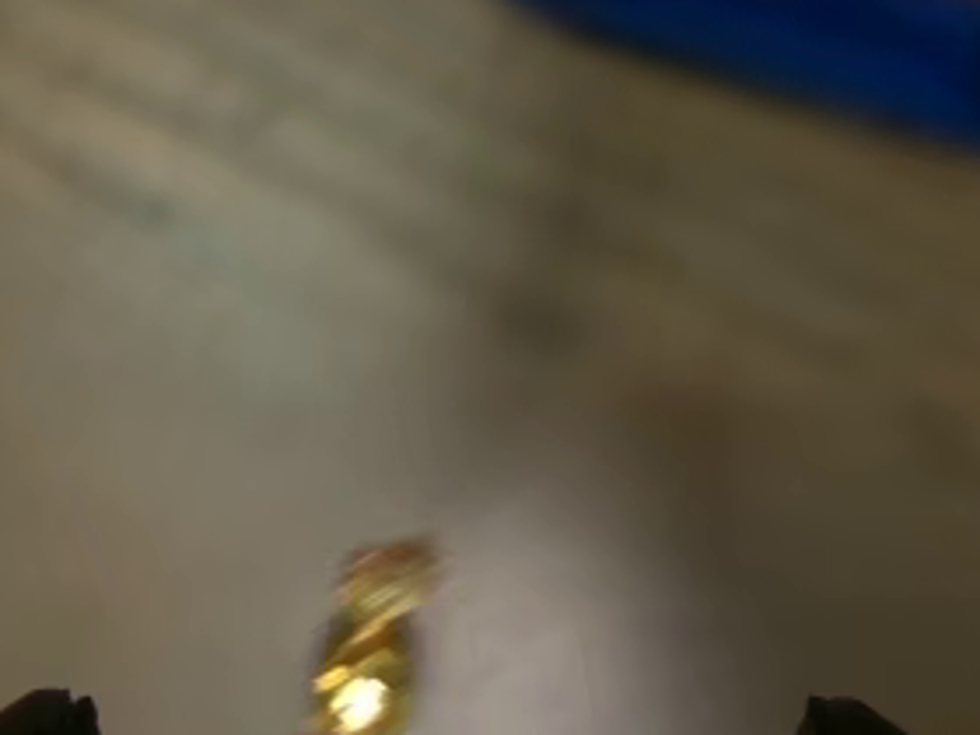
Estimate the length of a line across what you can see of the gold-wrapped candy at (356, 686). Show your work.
Actual size ≈ 1.9 cm
Edges: (317, 673), (410, 704)
Apparent size = sqrt((410 - 317)^2 + (704 - 673)^2) = 98 px
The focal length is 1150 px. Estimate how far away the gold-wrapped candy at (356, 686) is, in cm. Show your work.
Distance from the camera = focal length * actual size / apparent size = 1150 * 1.9 / 98 = 22.3 cm
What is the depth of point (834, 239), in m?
0.218
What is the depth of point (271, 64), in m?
0.221
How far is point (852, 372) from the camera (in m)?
0.220
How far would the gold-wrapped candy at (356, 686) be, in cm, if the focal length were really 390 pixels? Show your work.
Distance from the camera = focal length * actual size / apparent size = 390 * 1.9 / 98 = 7.6 cm
